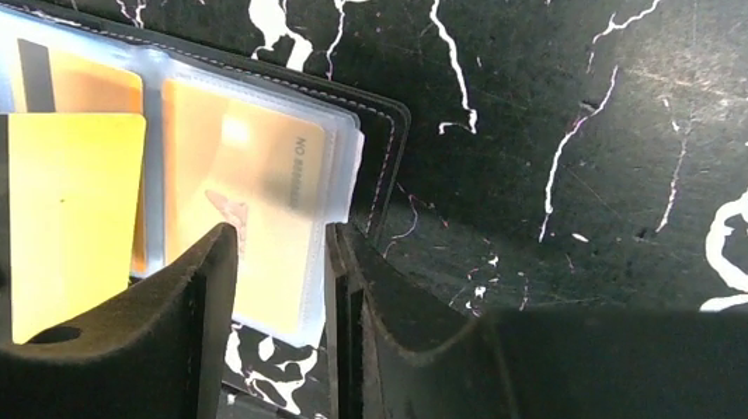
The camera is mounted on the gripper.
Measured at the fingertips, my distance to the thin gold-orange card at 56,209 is 2.5 in.
